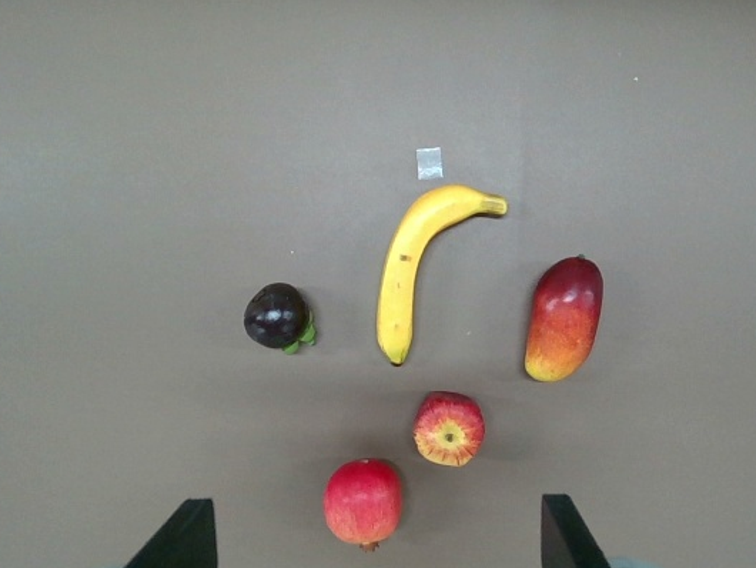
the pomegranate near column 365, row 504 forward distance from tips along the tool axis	0.33 m.
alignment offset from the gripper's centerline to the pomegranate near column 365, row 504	0.04 m left; 0.16 m down.
